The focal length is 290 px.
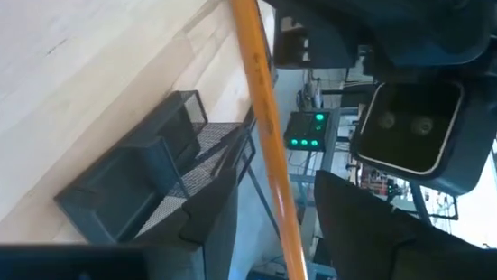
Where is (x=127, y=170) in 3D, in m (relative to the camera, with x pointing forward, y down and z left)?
(0.333, 0.035, 0.140)

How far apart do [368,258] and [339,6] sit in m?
0.079

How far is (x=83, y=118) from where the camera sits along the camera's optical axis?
28.2cm

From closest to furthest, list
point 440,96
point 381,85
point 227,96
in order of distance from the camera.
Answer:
point 440,96, point 381,85, point 227,96

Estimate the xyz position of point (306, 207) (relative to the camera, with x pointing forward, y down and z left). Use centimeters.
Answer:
(392.4, 89.4, -76.9)

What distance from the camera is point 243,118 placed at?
2.019ft

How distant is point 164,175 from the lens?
1.151 ft

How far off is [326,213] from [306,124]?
373.8cm

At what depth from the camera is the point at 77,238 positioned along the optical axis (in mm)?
284

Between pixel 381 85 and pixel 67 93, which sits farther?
pixel 67 93

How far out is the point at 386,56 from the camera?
13.0cm

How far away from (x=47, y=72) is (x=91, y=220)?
0.136 metres

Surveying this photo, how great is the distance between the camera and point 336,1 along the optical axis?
0.316 feet

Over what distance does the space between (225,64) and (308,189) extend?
3.372 m

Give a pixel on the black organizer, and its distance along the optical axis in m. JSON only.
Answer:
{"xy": [150, 185], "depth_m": 0.366}

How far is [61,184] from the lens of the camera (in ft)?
0.875

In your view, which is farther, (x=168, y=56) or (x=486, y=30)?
(x=168, y=56)

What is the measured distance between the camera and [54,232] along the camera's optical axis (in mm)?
263
